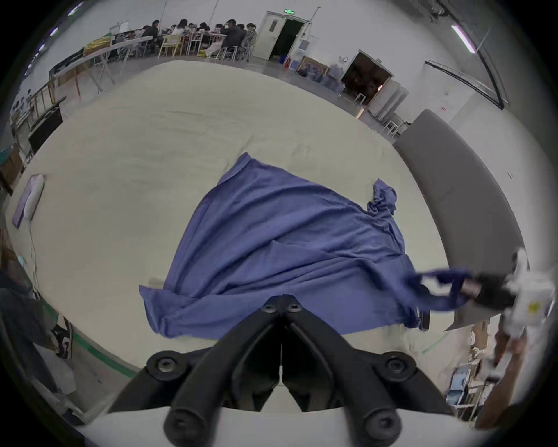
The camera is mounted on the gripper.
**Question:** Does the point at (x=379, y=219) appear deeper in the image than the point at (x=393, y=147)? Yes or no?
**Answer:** no

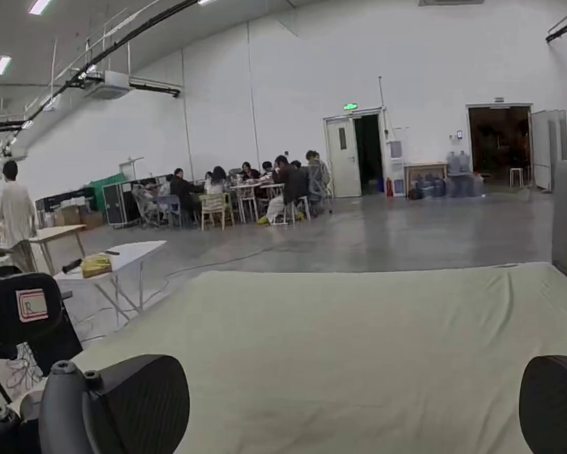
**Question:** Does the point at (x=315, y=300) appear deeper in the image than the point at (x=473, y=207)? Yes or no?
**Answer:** no

